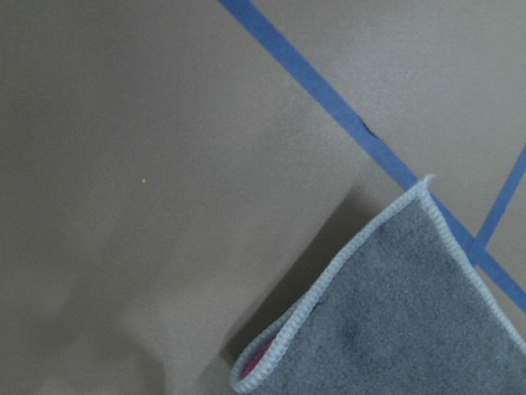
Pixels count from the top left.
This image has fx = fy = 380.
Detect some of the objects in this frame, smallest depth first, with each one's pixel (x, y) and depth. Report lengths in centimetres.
- blue tape: [243, 11], 15.6 cm
- gray cloth: [407, 313], 18.4 cm
- blue tape: [510, 186], 22.1 cm

